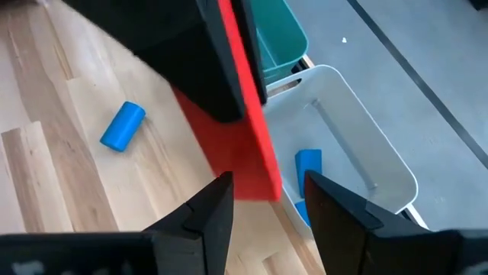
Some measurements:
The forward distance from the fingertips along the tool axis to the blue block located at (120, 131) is 20 cm.
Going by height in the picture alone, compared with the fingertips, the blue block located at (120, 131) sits higher.
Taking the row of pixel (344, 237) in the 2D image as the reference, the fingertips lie above it.
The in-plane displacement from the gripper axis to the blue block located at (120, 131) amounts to 17 cm left and 4 cm down.
